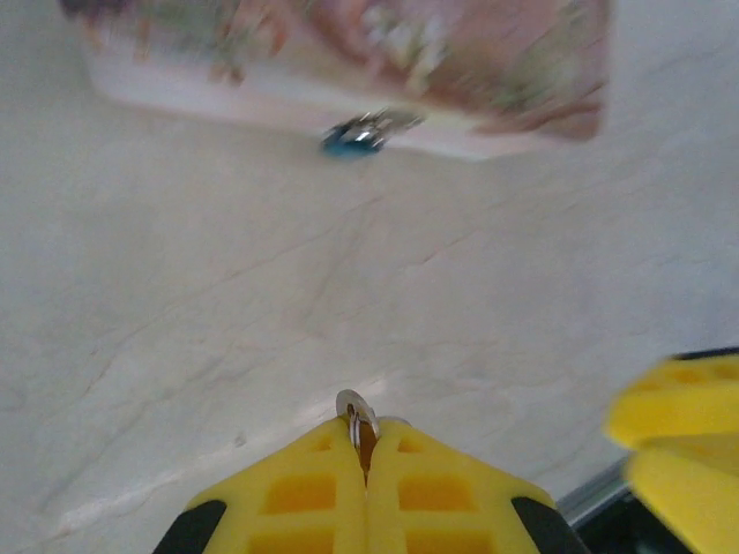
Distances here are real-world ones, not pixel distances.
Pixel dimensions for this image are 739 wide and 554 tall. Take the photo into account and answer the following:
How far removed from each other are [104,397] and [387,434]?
0.621ft

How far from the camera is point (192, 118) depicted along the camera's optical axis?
0.735 feet

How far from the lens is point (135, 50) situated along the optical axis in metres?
0.14

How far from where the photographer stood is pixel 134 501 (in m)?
0.23

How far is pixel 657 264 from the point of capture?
42.2 cm

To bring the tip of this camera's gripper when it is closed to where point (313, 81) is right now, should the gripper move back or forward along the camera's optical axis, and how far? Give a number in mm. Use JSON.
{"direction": "forward", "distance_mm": 71}

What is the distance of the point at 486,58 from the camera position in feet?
0.66

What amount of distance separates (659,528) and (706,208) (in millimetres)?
310

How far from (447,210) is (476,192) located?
0.091 ft

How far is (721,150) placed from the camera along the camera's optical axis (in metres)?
0.45

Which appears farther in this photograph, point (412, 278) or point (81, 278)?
point (412, 278)

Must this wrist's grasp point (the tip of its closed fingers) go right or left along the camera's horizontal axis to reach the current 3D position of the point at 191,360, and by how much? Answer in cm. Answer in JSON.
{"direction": "left", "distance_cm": 9.0}

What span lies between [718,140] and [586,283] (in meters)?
0.23

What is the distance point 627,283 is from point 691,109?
18.0 cm

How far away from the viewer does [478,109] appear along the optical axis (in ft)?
0.66

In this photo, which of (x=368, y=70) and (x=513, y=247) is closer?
(x=368, y=70)

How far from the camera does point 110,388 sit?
8.64 inches

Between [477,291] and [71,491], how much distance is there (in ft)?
0.86

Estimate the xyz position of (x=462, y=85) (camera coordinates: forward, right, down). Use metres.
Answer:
(0.195, 0.043, -0.083)

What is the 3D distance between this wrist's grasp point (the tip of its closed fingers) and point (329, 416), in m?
0.19

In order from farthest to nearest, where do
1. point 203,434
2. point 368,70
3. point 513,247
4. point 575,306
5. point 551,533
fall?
point 575,306
point 513,247
point 203,434
point 368,70
point 551,533

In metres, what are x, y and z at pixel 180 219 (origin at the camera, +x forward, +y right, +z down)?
(0.227, -0.091, -0.029)

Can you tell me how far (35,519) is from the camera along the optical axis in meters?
0.21

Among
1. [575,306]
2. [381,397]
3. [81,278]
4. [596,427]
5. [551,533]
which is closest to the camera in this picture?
[551,533]

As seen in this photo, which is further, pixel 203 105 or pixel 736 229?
pixel 736 229

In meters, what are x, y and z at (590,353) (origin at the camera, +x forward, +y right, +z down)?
(0.388, 0.196, 0.065)

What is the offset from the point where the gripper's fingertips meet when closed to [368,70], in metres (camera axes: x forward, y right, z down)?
(0.081, 0.002, -0.115)
